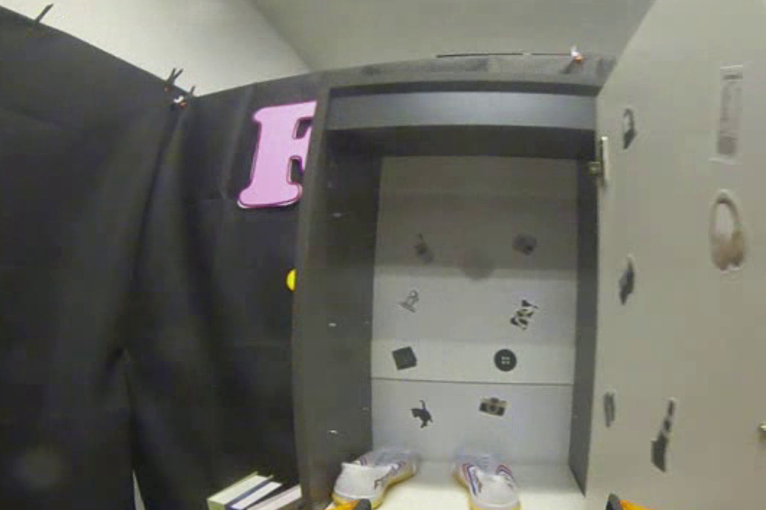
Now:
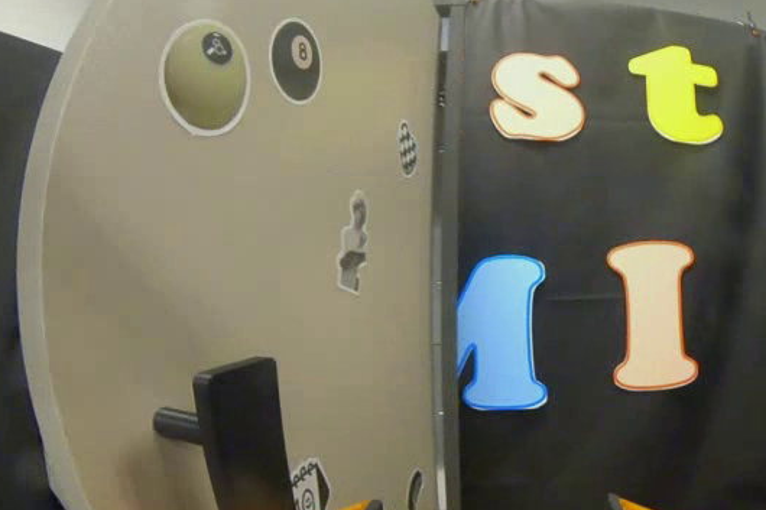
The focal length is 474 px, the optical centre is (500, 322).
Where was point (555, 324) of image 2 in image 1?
hidden
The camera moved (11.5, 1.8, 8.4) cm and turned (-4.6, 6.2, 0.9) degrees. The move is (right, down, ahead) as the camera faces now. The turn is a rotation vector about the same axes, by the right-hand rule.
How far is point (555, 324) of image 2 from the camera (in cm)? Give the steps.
Same point in image 1: hidden, so can't triangulate
Estimated depth ≈ 81.0 cm
